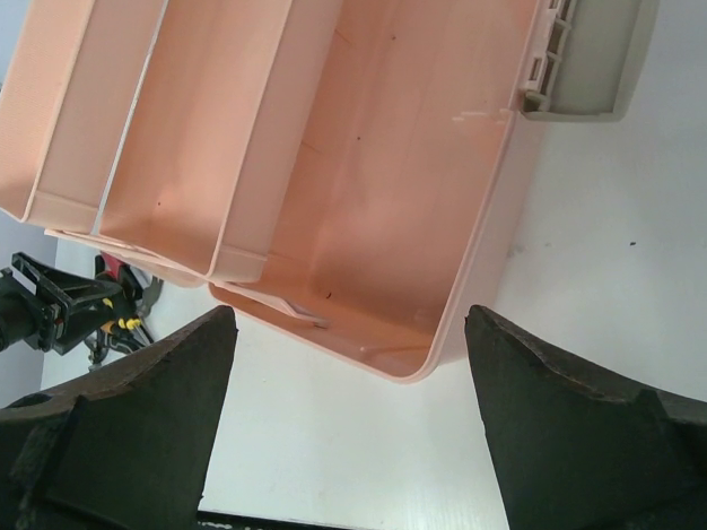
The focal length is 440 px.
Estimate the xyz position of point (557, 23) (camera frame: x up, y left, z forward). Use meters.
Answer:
(0.133, -0.112, 0.239)

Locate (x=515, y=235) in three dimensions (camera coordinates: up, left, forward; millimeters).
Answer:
(23, -125, 339)

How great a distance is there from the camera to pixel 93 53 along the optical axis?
30.7cm

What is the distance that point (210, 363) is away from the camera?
12.3 centimetres

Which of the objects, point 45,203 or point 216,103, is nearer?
point 45,203

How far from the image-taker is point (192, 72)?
0.376 metres

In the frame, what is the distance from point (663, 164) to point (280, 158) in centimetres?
25.8

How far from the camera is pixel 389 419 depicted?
0.372 metres

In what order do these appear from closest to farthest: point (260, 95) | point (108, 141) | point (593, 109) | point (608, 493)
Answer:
point (608, 493) → point (593, 109) → point (260, 95) → point (108, 141)

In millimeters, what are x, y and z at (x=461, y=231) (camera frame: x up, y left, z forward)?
(28, -89, 362)

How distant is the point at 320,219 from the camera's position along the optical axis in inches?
17.41

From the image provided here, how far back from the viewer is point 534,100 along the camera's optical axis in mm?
244

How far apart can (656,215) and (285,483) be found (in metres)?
0.385

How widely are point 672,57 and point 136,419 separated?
0.378 m

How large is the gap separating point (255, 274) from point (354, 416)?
0.168 metres

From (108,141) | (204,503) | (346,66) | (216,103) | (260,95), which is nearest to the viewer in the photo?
(260,95)

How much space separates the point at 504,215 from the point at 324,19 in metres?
0.184

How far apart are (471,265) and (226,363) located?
5.99 inches

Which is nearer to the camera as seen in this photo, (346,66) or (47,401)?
(47,401)

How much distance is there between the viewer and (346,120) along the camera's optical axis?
17.49 inches

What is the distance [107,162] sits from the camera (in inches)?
13.04

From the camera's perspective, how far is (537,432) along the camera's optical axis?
93 millimetres

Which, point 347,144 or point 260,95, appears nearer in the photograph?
point 260,95
